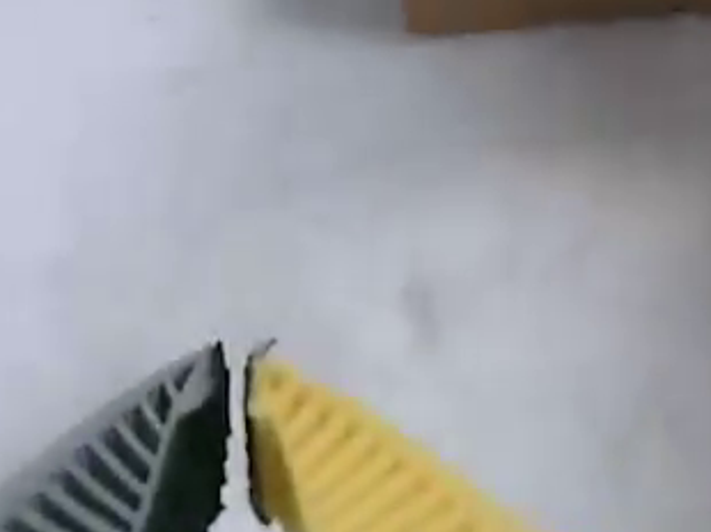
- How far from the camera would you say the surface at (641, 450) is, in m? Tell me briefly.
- The z-distance from the camera to the surface at (641, 450) is 0.192 metres.
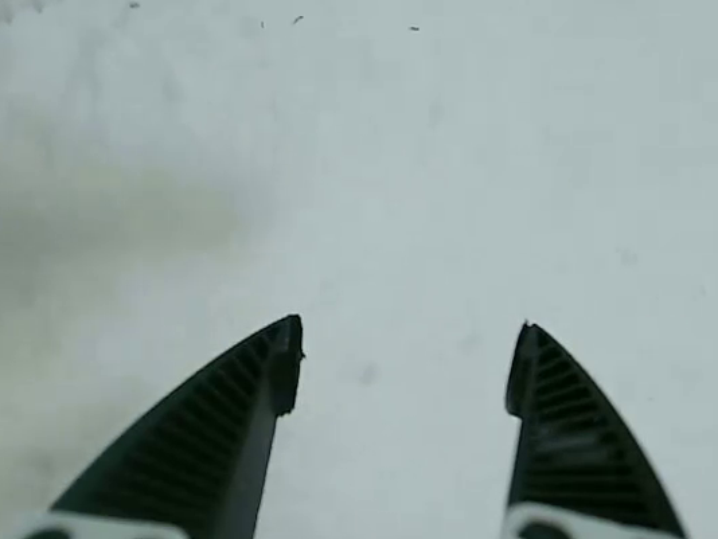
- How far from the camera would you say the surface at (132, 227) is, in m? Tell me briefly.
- The z-distance from the camera to the surface at (132, 227) is 0.157 metres.
